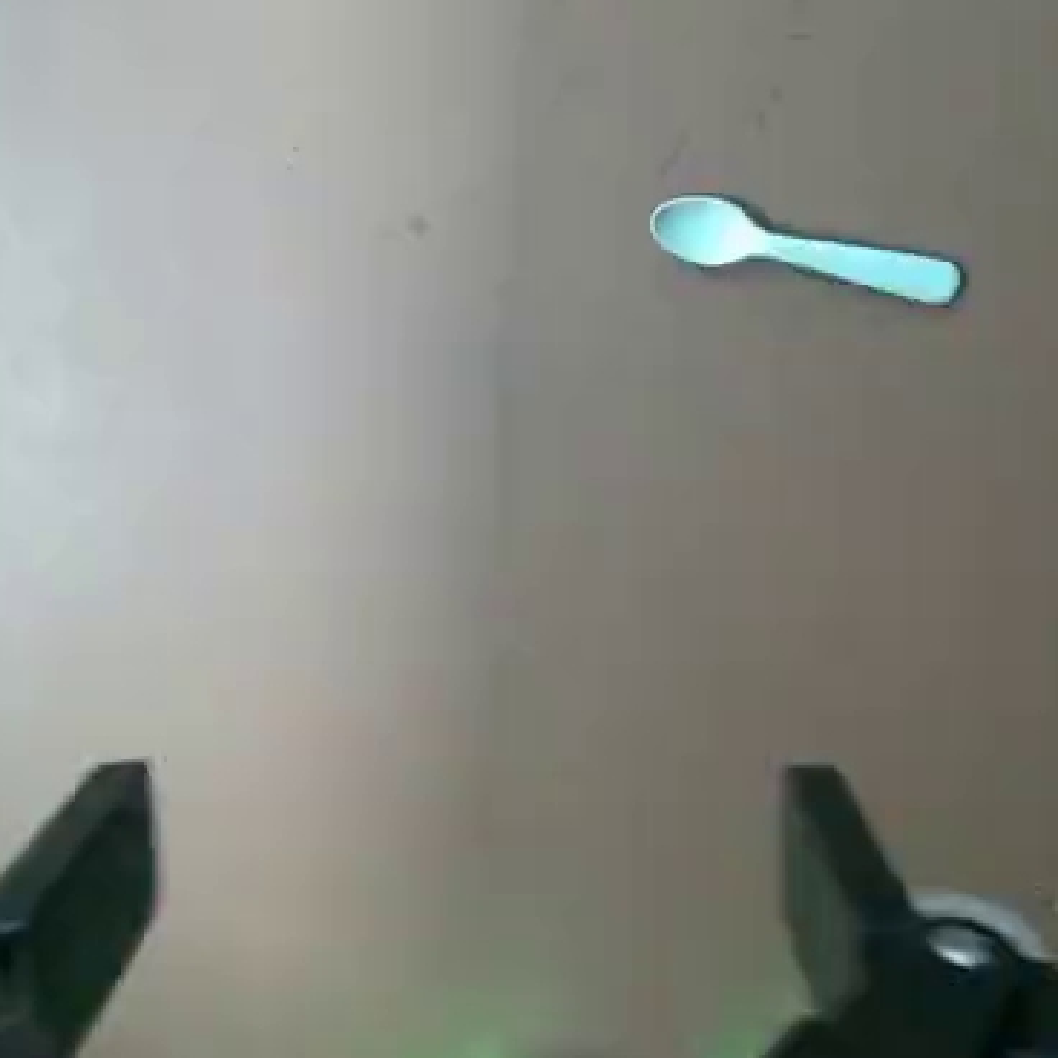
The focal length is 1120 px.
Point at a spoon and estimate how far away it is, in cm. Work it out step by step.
Position in the image: (711, 231)
Edge pixels: (650, 221), (962, 274)
Apparent size = √((962 − 650)² + (274 − 221)²) = 316 px
Real size ≈ 15.7 cm
Depth = focal length × real size / apparent size = 1120 × 15.7 / 316 = 55.6 cm
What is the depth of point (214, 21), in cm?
55.8
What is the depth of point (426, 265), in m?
0.576
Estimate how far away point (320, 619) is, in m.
0.619
